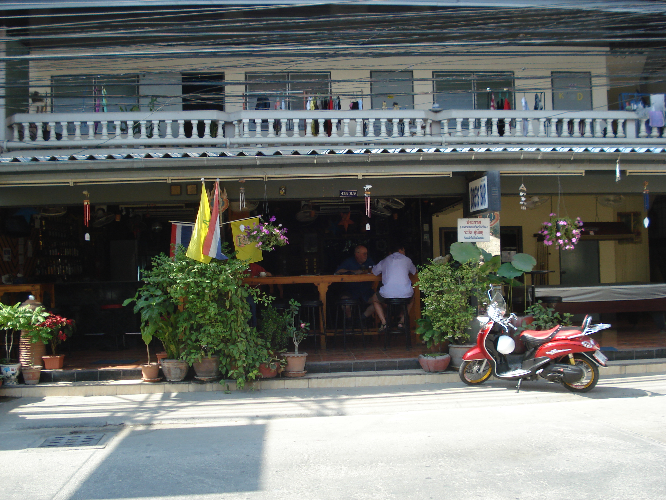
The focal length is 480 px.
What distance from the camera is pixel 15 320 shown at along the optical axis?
698cm

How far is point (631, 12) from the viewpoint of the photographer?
956 centimetres

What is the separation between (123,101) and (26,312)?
5302mm

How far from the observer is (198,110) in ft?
33.9

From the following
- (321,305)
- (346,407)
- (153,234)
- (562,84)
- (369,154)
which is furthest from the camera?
(153,234)

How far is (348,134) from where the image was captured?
9.36 metres

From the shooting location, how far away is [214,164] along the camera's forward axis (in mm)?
7355

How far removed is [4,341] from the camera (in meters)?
8.77

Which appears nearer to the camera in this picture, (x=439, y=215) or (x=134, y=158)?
(x=134, y=158)

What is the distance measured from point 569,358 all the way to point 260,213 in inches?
274

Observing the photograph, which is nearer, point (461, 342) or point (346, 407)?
point (346, 407)

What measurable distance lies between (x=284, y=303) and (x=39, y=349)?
3.93 m

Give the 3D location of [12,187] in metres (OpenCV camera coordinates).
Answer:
(-5.52, -1.07, 8.34)

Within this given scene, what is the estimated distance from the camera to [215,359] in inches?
282

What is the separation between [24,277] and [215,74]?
574 cm

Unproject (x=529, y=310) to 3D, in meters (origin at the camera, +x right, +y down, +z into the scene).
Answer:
(3.27, 1.01, 8.08)

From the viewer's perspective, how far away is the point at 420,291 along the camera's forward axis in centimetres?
955

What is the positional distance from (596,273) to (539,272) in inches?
172

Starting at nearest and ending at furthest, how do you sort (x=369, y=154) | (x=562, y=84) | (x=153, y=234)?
(x=369, y=154), (x=562, y=84), (x=153, y=234)

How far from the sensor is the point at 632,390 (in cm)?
664

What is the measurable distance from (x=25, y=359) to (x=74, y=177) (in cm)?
283

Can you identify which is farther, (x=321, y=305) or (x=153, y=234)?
(x=153, y=234)

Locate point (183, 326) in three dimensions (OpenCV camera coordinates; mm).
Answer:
(-2150, 1107, 6984)
